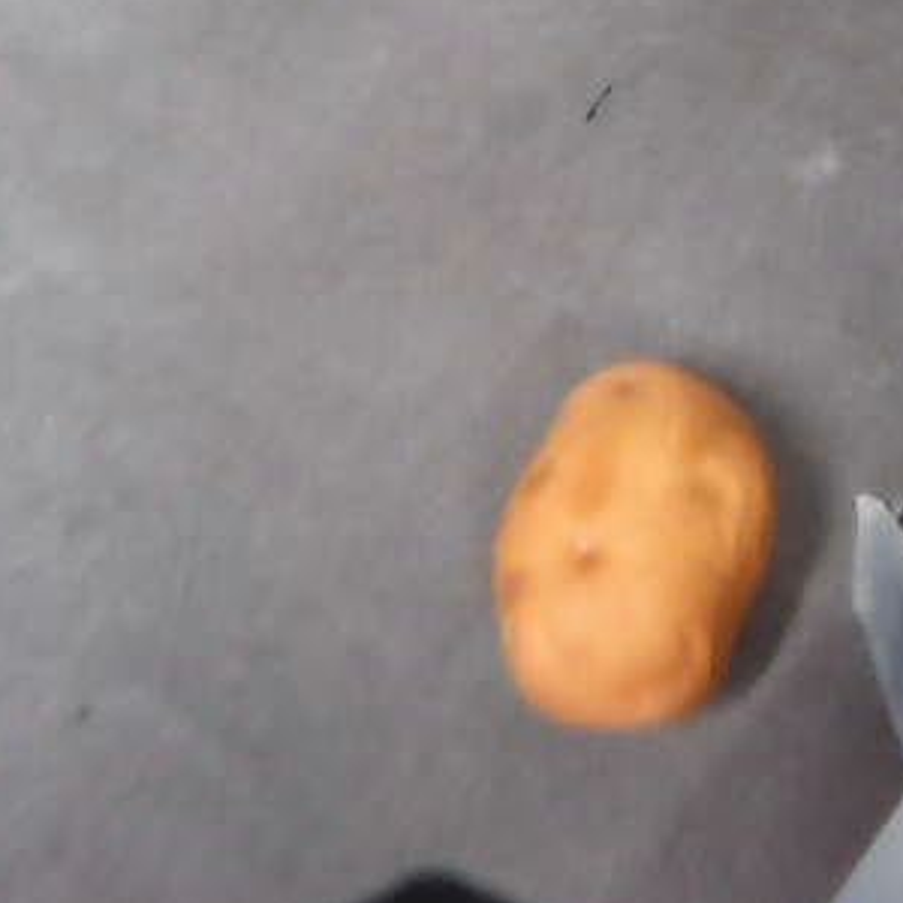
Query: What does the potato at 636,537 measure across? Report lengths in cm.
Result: Approx. 6.0 centimetres.
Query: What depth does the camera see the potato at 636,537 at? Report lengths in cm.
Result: Approx. 30.8 centimetres.
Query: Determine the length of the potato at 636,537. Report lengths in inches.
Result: Approx. 3.5 inches.
